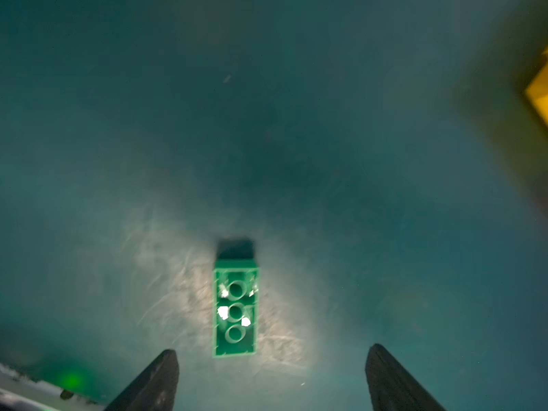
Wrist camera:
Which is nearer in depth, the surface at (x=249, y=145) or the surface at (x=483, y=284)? The surface at (x=249, y=145)
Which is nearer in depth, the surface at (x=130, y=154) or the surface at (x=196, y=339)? The surface at (x=130, y=154)
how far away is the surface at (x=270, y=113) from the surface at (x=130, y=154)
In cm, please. 9.7 cm
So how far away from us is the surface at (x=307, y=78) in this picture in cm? 16.8 cm
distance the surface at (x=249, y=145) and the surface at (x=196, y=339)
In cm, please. 14.8 cm
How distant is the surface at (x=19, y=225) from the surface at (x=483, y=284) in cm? 39.0 cm
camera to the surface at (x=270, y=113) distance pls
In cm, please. 16.7 cm
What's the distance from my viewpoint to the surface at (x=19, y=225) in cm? 14.5 cm
